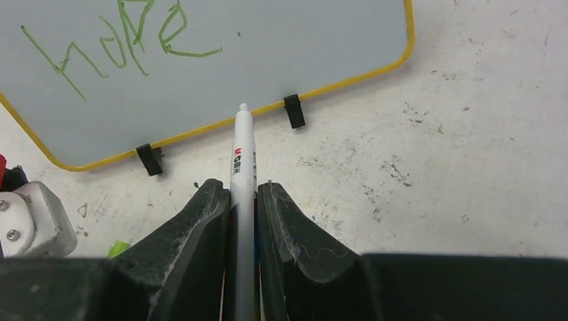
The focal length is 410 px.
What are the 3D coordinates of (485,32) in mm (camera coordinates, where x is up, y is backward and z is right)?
(120, -384, 187)

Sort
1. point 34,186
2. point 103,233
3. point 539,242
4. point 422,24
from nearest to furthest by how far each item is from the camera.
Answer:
point 34,186 < point 539,242 < point 103,233 < point 422,24

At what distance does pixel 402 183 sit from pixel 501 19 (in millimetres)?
190

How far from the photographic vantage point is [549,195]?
1.058ft

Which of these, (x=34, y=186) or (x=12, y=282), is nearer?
(x=12, y=282)

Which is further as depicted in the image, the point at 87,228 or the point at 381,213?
the point at 87,228

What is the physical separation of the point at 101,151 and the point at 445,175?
0.305 meters

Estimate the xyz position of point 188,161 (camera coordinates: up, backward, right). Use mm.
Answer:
(-1, -386, -93)

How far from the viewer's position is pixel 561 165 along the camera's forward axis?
329 mm

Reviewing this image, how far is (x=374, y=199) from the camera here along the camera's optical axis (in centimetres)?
34.3

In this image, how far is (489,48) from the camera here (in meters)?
0.377

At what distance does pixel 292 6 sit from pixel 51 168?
30.2 centimetres

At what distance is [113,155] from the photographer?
1.231 feet

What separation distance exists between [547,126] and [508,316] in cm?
36.9

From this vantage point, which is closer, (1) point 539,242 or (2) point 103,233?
(1) point 539,242

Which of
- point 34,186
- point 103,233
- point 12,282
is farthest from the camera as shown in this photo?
point 103,233

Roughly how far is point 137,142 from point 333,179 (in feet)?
0.603

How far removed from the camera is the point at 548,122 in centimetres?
34.3

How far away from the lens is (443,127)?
1.169 ft

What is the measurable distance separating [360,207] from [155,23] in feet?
0.727

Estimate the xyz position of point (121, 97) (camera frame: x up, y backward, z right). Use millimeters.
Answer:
(55, -337, -141)

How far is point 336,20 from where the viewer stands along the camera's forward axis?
1.067 feet

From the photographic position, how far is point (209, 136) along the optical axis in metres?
0.393
